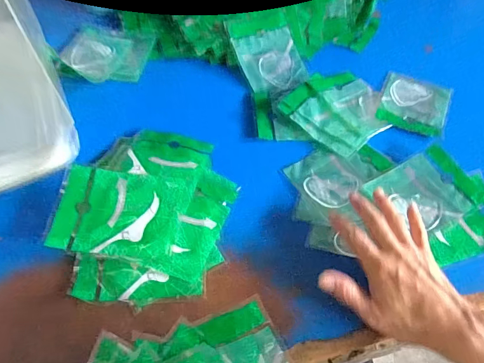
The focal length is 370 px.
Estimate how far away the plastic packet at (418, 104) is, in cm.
58.5
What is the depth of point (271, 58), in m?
0.598
